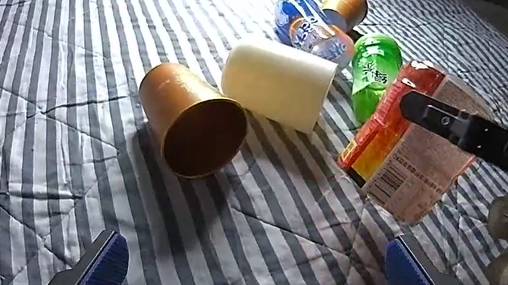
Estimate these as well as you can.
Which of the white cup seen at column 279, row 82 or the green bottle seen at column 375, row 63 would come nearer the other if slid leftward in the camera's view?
the green bottle

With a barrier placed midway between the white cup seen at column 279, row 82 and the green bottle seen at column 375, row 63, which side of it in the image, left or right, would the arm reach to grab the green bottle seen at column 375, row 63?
right

